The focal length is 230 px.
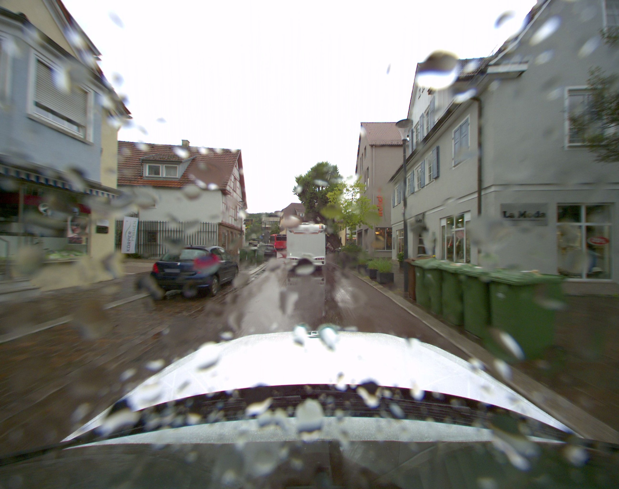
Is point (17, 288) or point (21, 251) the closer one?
point (17, 288)

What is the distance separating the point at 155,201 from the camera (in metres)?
18.3

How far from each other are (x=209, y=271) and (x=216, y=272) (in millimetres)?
613

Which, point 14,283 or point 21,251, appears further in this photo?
point 21,251

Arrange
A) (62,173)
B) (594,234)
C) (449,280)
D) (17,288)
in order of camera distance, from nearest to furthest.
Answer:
(449,280) < (17,288) < (62,173) < (594,234)

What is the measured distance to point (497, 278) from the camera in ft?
10.1

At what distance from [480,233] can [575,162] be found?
2991 mm

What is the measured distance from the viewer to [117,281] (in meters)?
8.22

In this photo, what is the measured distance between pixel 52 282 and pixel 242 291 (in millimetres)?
5311

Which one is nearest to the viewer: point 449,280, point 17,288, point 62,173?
point 449,280

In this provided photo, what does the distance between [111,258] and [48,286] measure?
7.18 ft

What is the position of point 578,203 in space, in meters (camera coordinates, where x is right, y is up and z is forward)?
(7.49, 1.11, 6.55)

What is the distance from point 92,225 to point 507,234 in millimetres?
13066

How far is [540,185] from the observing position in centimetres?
660

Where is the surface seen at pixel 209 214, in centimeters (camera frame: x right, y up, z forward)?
(-851, 228, 1891)

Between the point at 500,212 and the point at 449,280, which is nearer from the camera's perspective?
the point at 449,280

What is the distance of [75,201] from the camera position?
7272mm

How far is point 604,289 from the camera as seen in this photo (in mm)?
6388

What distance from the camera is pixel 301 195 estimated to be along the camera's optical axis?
26210 mm

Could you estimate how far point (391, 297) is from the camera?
20.5 feet

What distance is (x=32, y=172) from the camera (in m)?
5.79

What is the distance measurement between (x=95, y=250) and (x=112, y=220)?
3.98ft

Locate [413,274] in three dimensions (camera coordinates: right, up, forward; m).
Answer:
(2.54, -0.78, 5.91)
